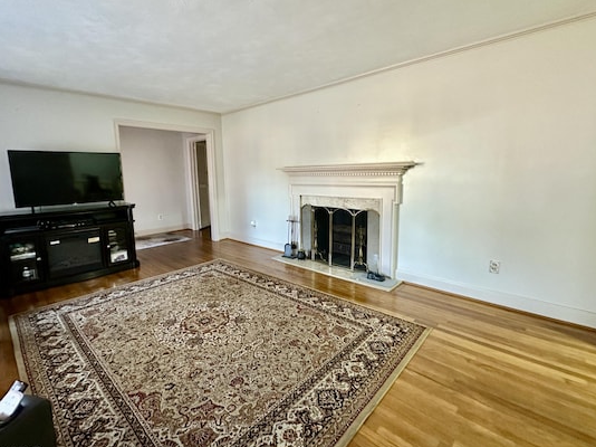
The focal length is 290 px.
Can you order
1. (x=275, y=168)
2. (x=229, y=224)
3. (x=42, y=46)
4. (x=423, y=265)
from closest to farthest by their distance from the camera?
1. (x=42, y=46)
2. (x=423, y=265)
3. (x=275, y=168)
4. (x=229, y=224)

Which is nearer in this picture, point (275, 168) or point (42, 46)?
point (42, 46)

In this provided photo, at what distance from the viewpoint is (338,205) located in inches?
149

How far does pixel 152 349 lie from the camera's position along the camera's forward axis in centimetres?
217

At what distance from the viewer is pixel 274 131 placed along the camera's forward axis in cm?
448

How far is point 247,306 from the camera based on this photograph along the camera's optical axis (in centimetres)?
283

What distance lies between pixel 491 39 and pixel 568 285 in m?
2.16

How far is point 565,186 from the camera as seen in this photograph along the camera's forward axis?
96.0 inches

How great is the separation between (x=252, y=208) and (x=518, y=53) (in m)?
3.90

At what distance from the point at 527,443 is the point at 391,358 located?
0.76 m

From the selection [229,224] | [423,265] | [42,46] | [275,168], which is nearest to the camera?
[42,46]

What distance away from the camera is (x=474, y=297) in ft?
9.77

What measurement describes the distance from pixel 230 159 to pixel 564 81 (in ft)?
14.7

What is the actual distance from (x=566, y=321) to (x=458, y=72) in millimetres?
2364

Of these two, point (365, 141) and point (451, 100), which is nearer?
point (451, 100)

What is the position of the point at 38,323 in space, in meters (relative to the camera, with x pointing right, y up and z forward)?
(-2.32, -0.88, 2.51)

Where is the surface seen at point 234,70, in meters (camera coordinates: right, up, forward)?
(-0.70, 1.66, 3.05)

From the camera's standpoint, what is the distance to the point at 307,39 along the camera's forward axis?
238cm

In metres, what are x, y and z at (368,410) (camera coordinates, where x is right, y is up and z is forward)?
(0.38, -1.02, 1.66)

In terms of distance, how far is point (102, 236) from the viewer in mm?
3604

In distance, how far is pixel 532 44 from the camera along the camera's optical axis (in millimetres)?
2402

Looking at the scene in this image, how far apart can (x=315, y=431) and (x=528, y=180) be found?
102 inches

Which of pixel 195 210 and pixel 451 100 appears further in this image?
pixel 195 210
